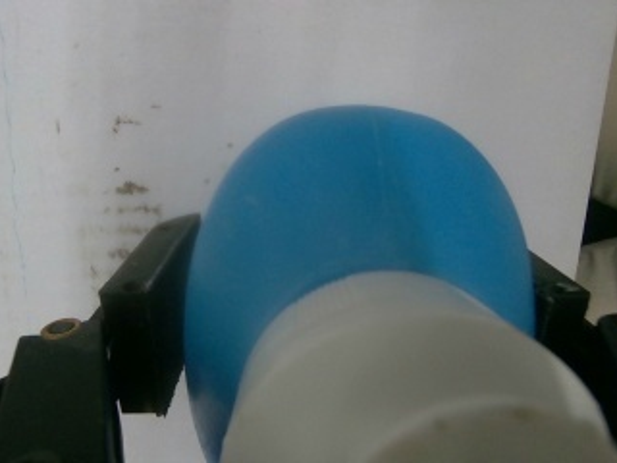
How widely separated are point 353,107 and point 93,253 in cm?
15.4

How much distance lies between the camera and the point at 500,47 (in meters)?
0.21

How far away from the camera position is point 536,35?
0.21 meters

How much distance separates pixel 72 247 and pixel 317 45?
16.4 cm

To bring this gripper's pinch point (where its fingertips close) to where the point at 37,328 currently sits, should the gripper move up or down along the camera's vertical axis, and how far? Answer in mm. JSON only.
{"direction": "down", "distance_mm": 48}

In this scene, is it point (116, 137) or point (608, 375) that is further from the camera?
point (116, 137)

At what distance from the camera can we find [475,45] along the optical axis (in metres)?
0.21

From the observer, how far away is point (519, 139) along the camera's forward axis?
0.22 meters

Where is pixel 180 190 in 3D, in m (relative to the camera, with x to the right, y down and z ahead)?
(-0.066, -0.021, 0.211)

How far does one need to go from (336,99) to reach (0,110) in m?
0.17

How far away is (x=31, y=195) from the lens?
0.21 m

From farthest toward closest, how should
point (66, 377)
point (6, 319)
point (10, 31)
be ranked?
point (6, 319) > point (10, 31) > point (66, 377)

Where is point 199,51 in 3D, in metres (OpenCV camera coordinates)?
(-0.053, -0.088, 0.200)

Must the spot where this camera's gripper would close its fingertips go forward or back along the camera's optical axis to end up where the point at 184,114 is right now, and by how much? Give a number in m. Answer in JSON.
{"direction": "forward", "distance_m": 0.092}

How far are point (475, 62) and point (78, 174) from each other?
0.21 metres

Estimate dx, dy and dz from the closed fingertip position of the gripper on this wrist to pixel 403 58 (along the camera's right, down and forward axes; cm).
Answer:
(4.3, -9.1, 9.4)

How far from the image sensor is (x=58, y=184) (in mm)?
207

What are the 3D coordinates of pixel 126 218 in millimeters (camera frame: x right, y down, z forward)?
(-96, -7, 212)

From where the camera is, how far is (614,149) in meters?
0.37

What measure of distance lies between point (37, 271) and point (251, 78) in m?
0.15

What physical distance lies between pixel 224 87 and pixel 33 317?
16.3 cm

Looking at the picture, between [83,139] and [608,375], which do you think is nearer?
[608,375]

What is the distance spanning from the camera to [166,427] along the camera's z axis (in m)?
0.24

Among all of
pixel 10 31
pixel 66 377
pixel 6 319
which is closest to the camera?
pixel 66 377

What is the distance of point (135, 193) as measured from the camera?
210 mm

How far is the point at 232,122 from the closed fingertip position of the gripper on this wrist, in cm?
11.9
